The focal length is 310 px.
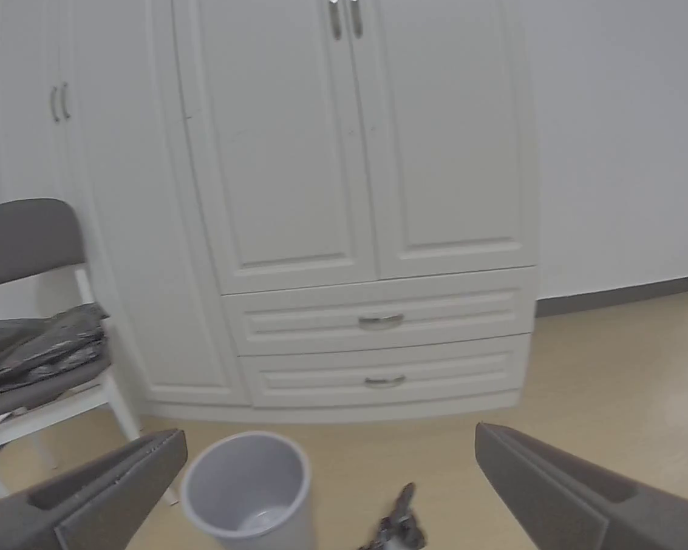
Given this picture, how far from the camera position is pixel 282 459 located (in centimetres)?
56.3

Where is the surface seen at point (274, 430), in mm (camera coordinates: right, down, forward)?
(-204, 470, 875)

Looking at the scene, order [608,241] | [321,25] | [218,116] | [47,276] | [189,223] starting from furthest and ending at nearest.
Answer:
[608,241], [47,276], [189,223], [218,116], [321,25]

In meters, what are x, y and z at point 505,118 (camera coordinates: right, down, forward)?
(0.358, -0.340, 0.609)

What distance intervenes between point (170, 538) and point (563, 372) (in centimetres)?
126.8

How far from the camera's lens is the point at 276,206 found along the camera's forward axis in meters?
0.690

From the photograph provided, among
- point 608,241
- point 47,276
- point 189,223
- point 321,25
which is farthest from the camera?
point 608,241

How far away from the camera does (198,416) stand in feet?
2.991

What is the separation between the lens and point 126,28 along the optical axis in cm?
54.8

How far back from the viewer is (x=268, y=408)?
87.8 cm

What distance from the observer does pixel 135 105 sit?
61.5 cm

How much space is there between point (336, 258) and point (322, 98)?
356 millimetres

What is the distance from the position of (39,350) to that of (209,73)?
0.681 meters

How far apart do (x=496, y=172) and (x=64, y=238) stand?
110.2 cm

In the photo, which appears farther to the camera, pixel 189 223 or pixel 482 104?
pixel 189 223

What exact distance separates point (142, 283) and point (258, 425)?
0.549 meters

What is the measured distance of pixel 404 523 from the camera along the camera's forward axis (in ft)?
1.425

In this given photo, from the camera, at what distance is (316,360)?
81.3 cm

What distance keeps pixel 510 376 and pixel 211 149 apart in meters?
0.971

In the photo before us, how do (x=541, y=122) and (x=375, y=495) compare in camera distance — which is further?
(x=541, y=122)

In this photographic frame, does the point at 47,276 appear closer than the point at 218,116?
No

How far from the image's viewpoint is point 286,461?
0.556 meters

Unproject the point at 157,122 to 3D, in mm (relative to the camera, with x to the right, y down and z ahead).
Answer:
(-441, -365, 630)
